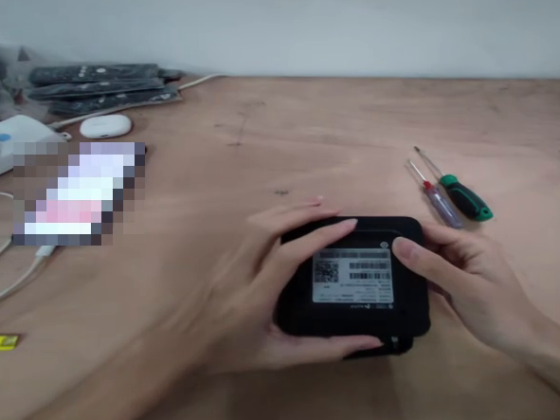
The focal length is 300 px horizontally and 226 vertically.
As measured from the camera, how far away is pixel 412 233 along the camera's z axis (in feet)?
0.73

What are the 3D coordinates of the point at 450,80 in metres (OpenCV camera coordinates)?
(0.314, -0.309, 0.459)

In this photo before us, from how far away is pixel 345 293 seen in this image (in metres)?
0.23

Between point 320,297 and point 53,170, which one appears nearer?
point 320,297

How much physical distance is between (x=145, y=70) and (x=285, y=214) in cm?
42.0

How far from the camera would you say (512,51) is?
40.8cm

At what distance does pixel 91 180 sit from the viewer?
0.39 meters

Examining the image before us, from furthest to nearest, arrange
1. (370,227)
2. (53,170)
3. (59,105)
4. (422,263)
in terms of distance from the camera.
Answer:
1. (59,105)
2. (53,170)
3. (370,227)
4. (422,263)

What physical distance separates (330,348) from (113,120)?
43.8cm

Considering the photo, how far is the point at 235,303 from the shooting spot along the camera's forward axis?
0.21 m

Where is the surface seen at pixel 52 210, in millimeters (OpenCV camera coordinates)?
(-241, -5, 372)

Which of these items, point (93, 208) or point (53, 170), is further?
point (93, 208)

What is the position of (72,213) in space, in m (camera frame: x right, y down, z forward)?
(-0.228, -0.001, 0.385)

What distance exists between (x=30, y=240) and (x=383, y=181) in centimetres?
39.6

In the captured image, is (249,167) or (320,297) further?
(249,167)

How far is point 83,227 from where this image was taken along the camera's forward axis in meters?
0.40

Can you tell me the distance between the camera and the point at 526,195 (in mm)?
335

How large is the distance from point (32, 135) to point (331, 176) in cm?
37.9

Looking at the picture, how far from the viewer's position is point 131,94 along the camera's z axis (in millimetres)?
441

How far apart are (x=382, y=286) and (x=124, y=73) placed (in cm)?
50.9

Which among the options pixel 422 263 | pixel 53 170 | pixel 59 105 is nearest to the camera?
pixel 422 263

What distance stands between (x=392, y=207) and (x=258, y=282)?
212 mm

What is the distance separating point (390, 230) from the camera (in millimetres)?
225
